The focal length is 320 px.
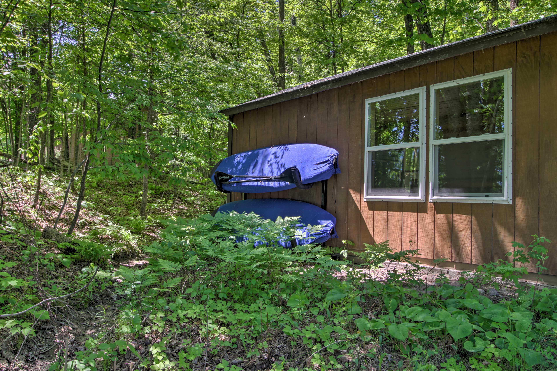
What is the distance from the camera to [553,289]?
104 inches

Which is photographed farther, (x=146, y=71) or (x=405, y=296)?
(x=146, y=71)

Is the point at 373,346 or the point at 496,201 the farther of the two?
the point at 496,201

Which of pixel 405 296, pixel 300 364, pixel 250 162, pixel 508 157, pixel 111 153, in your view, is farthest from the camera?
pixel 250 162

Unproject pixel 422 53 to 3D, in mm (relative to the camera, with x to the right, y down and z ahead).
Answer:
(1794, -1649, 3992)

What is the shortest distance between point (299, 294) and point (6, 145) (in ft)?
25.2

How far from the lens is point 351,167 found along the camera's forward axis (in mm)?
4852

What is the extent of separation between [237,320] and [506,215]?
306 cm

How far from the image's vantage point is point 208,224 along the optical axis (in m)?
4.27

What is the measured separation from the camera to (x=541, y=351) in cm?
201

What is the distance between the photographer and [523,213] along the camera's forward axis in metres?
3.41

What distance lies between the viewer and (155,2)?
4.91 m

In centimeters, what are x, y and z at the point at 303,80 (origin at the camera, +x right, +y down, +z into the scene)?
(115, -482, 1459)

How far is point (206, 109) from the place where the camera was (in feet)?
22.4

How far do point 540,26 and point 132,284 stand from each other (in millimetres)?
4808

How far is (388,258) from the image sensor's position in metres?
3.39

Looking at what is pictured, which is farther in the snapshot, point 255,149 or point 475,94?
point 255,149

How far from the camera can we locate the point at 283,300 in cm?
302

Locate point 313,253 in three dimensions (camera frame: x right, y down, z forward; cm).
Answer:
(45, 87, 408)

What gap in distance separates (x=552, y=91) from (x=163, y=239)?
20.0ft

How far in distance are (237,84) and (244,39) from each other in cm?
422

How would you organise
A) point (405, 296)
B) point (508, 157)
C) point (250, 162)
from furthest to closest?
point (250, 162) → point (508, 157) → point (405, 296)

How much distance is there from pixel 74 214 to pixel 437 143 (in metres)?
6.06
